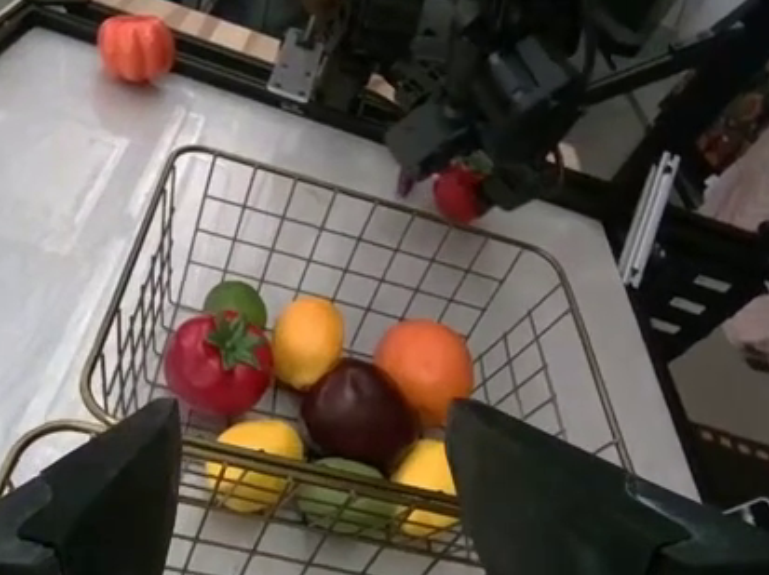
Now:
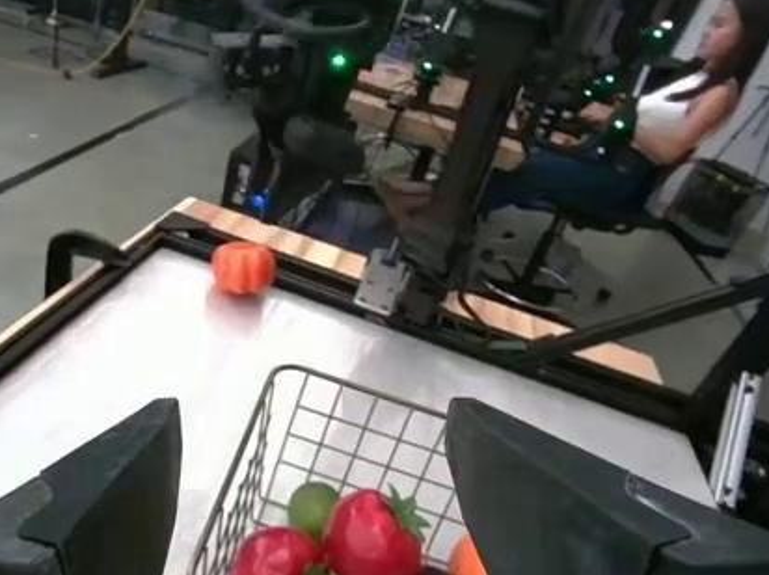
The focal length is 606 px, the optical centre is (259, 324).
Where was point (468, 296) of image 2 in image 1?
[393, 80]
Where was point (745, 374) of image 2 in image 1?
[666, 155]
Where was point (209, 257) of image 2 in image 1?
[94, 37]
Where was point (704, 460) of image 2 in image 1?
[616, 244]
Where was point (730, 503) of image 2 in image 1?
[635, 283]
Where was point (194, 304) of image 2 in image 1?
[79, 94]
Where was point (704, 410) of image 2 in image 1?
[621, 195]
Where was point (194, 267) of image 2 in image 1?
[77, 50]
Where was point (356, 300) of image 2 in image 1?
[269, 86]
